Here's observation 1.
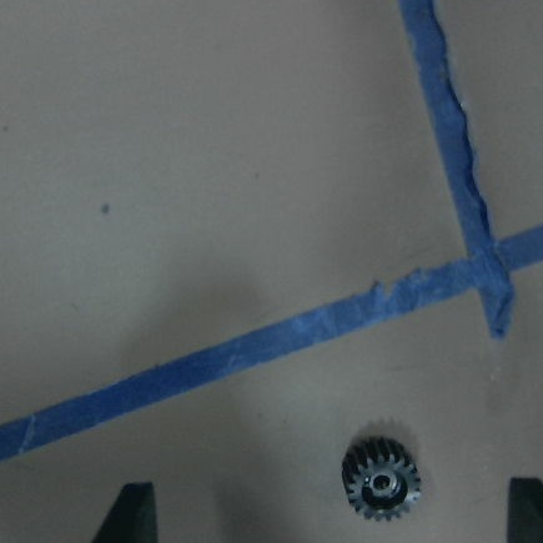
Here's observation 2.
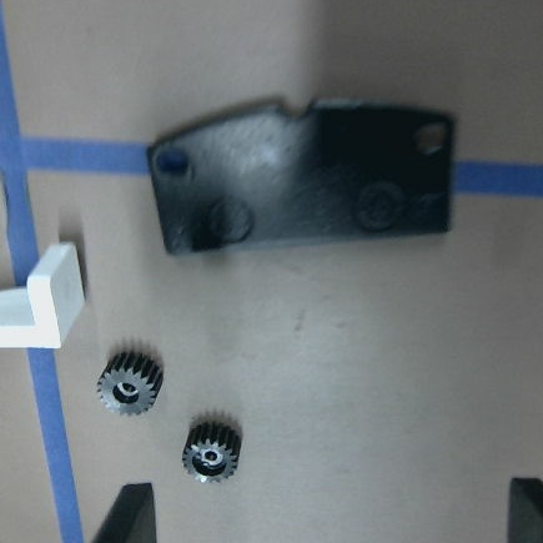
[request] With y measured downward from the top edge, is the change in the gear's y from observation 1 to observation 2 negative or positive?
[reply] negative
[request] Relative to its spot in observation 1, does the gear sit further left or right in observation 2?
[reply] left
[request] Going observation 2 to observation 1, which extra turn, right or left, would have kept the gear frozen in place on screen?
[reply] right
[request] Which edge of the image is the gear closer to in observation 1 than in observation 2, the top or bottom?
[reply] bottom
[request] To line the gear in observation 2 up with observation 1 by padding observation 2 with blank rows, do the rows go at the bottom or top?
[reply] top
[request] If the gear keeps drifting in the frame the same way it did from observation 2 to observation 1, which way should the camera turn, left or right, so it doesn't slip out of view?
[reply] right
